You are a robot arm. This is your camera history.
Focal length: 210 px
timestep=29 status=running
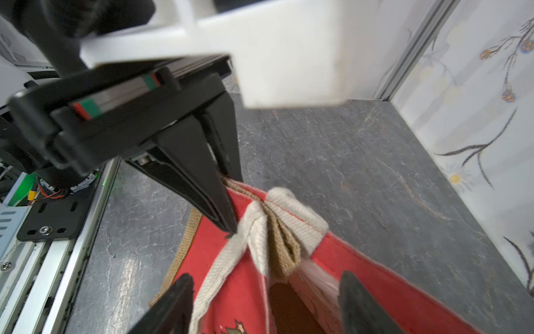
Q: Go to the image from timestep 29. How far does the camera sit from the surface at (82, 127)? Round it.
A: 6 centimetres
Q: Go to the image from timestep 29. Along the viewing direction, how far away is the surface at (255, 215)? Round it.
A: 12 centimetres
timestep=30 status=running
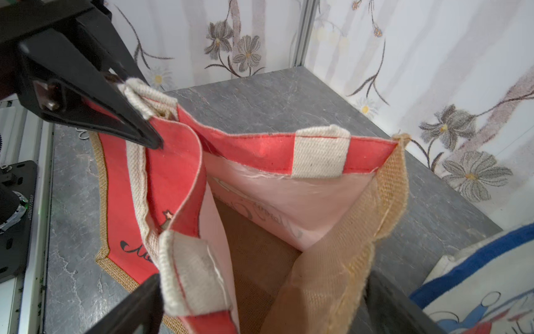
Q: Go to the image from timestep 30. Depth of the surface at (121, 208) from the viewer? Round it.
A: 21 centimetres
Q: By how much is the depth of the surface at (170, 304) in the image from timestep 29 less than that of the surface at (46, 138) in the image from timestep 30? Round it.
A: 34 centimetres
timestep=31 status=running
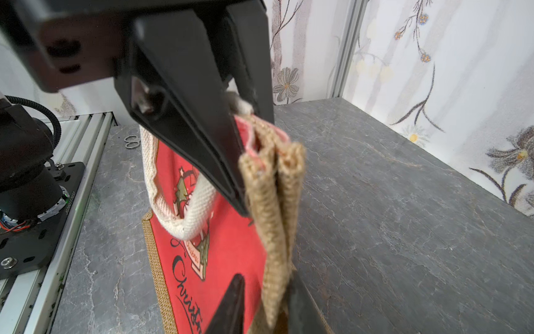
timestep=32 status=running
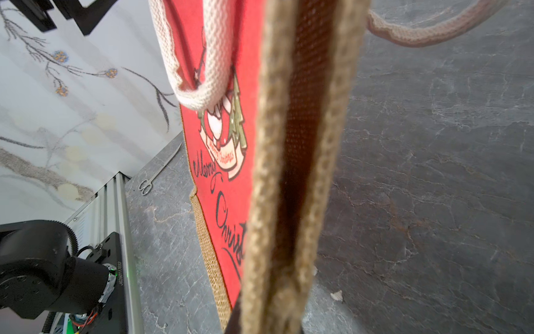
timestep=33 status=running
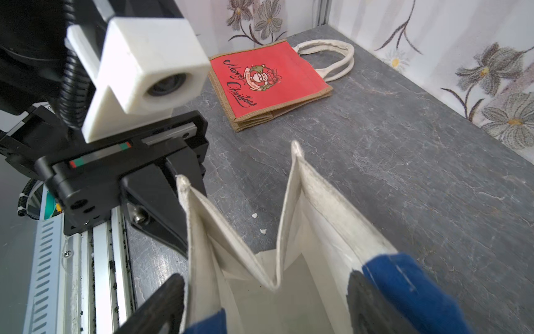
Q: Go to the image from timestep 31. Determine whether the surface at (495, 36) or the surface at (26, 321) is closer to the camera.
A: the surface at (26, 321)
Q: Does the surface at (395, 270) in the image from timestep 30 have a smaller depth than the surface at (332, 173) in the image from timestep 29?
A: yes
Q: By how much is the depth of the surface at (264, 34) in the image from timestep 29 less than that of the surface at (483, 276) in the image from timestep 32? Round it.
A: 12 centimetres
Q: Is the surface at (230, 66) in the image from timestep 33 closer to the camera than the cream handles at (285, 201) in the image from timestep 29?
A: no
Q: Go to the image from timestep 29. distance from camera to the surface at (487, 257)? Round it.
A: 40 centimetres
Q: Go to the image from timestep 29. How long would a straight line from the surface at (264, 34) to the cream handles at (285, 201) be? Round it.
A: 8 centimetres
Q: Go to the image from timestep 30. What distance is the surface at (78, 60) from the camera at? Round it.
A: 12 centimetres
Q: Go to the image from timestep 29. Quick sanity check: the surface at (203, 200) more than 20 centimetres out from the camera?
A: no
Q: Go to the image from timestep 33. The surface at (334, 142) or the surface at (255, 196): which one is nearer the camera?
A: the surface at (255, 196)
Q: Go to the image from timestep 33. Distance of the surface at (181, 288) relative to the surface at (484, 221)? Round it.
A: 47 centimetres
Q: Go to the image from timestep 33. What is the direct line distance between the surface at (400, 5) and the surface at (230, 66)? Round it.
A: 45 centimetres
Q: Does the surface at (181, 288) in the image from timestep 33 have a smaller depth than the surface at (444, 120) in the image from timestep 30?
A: yes
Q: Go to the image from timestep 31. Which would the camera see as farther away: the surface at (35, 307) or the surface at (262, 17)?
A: the surface at (35, 307)
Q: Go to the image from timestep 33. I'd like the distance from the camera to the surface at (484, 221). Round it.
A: 35 centimetres
